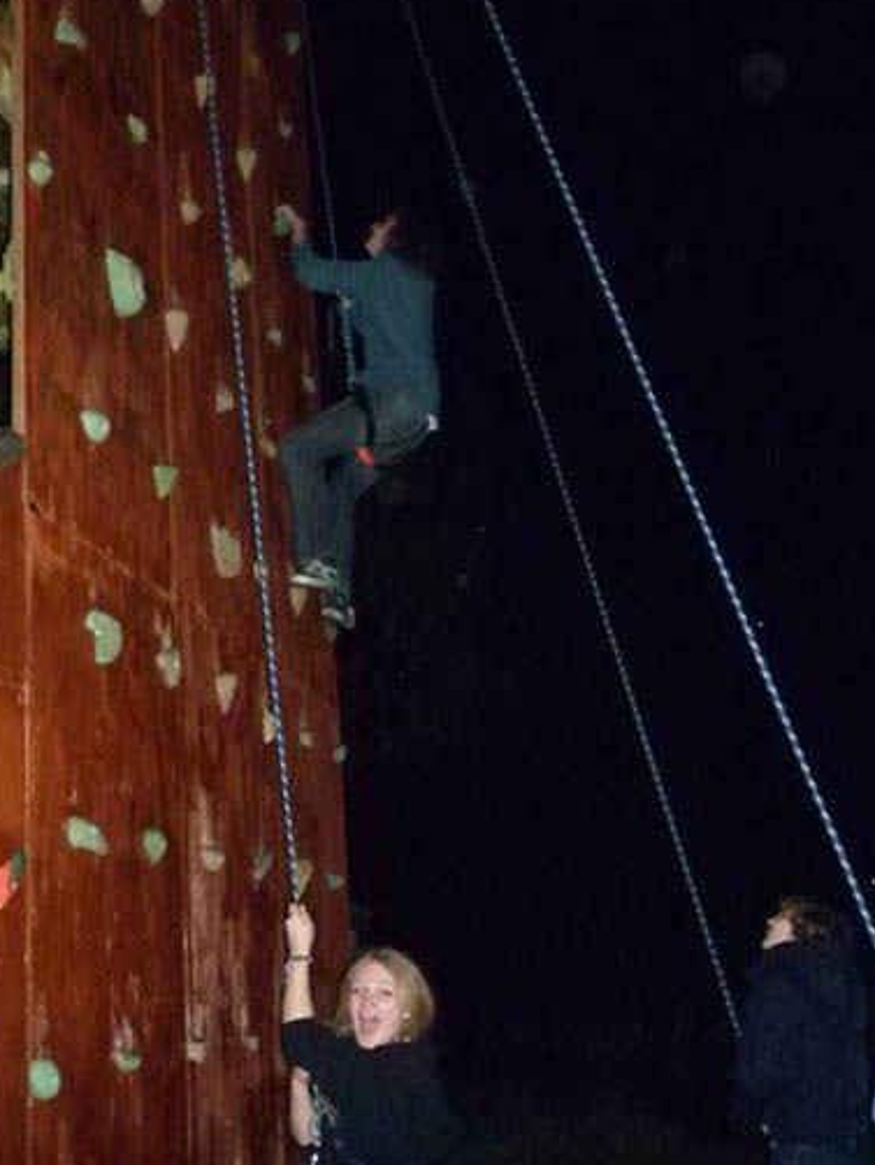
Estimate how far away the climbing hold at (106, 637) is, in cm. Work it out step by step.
Edge pixels: (95, 608), (111, 664)
True size ≈ 15.8 cm
Size in pixels = √((111 − 95)² + (664 − 608)²) = 58 px
Focal length ≈ 1500 px
Distance = focal length × true size / size in pixels = 1500 × 15.8 / 58 = 408.6 cm
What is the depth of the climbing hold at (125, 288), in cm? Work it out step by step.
Edge pixels: (112, 247), (124, 319)
True size ≈ 18.1 cm
Size in pixels = √((124 − 112)² + (319 − 247)²) = 73 px
Distance = focal length × true size / size in pixels = 1500 × 18.1 / 73 = 371.9 cm
